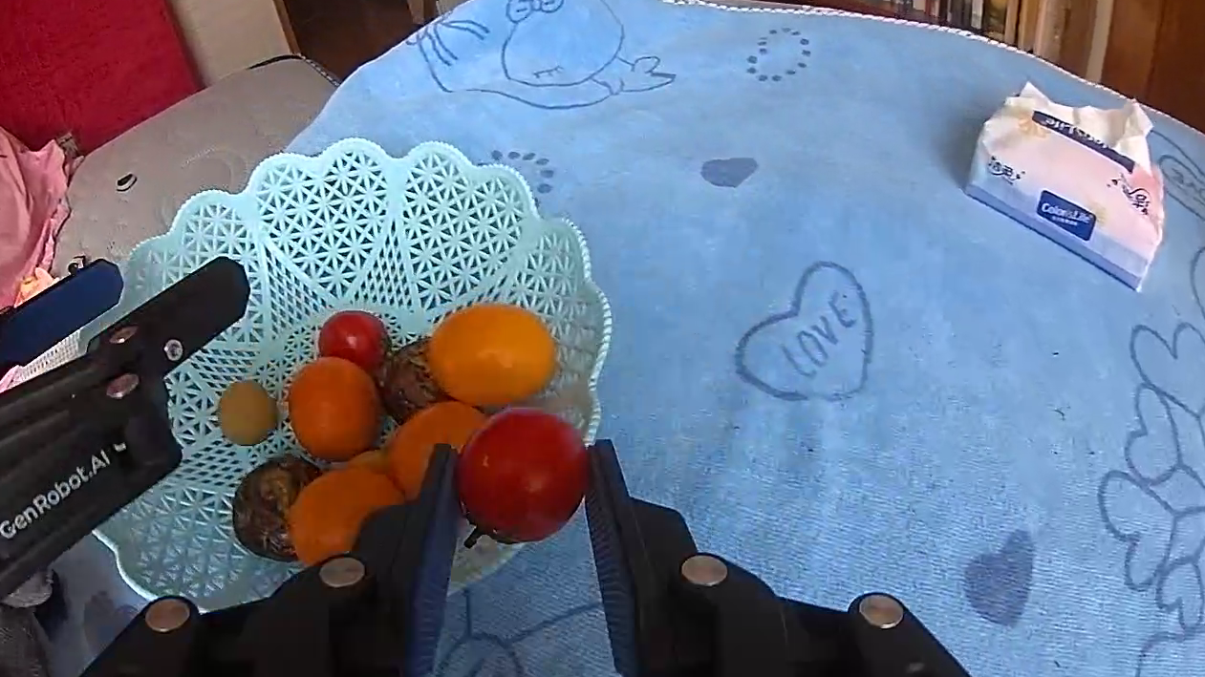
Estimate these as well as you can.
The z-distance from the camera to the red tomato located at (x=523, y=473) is 4.2 inches.
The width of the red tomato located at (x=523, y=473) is 1.0 inches.
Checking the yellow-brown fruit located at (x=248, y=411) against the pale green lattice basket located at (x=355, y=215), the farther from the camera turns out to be the pale green lattice basket.
